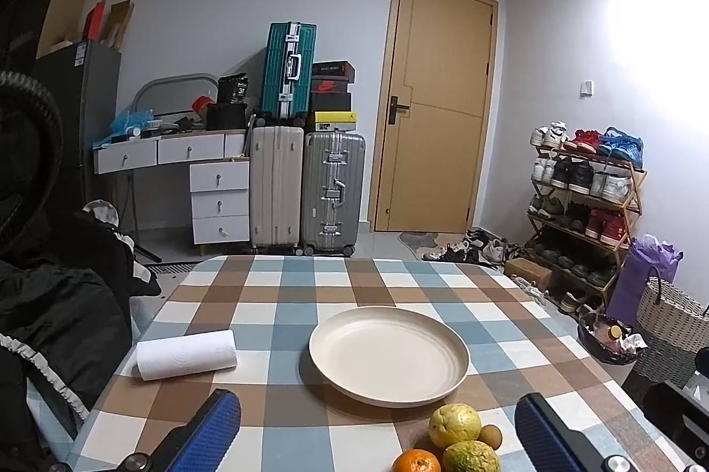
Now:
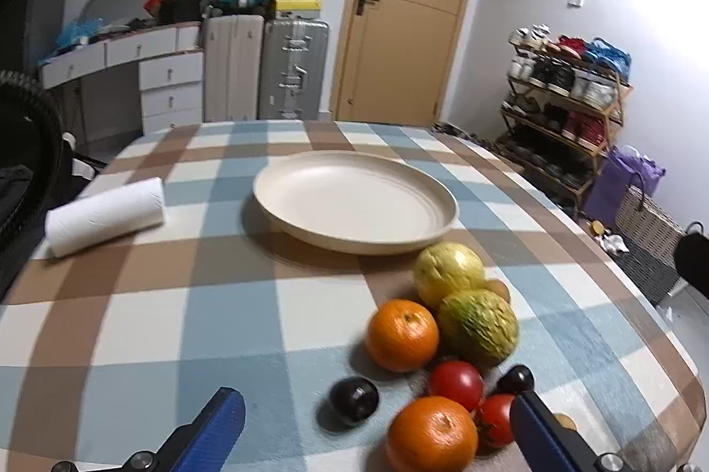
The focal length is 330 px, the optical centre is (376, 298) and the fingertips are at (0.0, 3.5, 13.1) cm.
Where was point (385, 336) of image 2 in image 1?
out of view
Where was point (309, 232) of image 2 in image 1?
[352, 393]
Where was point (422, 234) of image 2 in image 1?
[438, 391]
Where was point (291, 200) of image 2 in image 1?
[338, 357]
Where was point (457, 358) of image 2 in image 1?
out of view
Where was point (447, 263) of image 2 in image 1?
[450, 422]
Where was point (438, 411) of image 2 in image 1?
out of view
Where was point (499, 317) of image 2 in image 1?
[482, 461]
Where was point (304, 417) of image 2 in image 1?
out of view
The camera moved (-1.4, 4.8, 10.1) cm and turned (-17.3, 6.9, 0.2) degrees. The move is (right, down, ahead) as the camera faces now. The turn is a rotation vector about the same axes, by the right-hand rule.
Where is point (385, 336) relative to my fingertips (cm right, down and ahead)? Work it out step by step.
Match in image 1: out of view, so can't triangulate
Depth: about 17.8 cm
Right of the camera = (x - centre x) * depth / focal length = (385 - 376) * 17.8 / 330 = 0.5 cm
Down from the camera = (y - centre y) * depth / focal length = (336 - 298) * 17.8 / 330 = 2.0 cm
From the fingertips = (right, down, depth) - fingertips = (0.5, 2.0, 17.8) - (0.0, 3.5, 13.1) = (0.5, -1.5, 4.7) cm
Between the fingers? no
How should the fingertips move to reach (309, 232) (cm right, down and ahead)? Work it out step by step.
Match in image 1: (352, 393)
Lens distortion: too large to triangulate
Depth: about 24.2 cm
Right of the camera: about -5.1 cm
Down from the camera: about -5.0 cm
From the fingertips = (right, down, depth) - fingertips = (-5.1, -5.0, 24.2) - (0.0, 3.5, 13.1) = (-5.1, -8.5, 11.1) cm
Between the fingers? no
